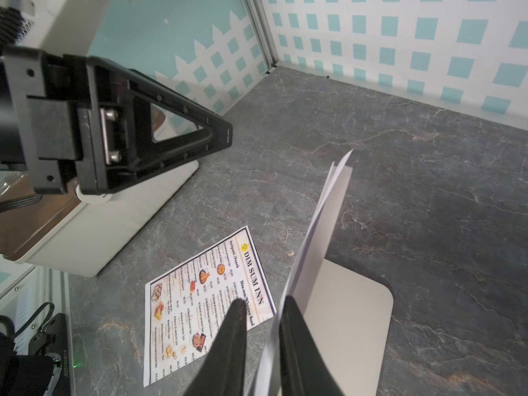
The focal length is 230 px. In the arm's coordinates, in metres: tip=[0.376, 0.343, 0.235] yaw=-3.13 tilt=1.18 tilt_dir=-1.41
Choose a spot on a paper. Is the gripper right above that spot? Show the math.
Paper: at (190, 297)
Going straight down, the gripper lands at: (330, 361)
Error right in the picture ≈ -0.204 m
Error up in the picture ≈ 0.081 m
Picture right, in the arm's axes = (cos(yaw), sin(yaw)) = (cos(-3.13), sin(-3.13)) = (-1.000, -0.012)
Picture up, in the arm's axes = (-sin(yaw), cos(yaw)) = (0.012, -1.000)
Move = error right × picture right + error up × picture up = -0.204 × (-1.000, -0.012) + 0.081 × (0.012, -1.000) = (0.205, -0.079) m
Goal = tip + move = (0.376, 0.343) + (0.205, -0.079) = (0.581, 0.264) m
Distance to move = √(0.205² + (-0.079)²) = 0.220 m
Lined up (within 0.02 m)? 0.220 ≥ 0.02, so no
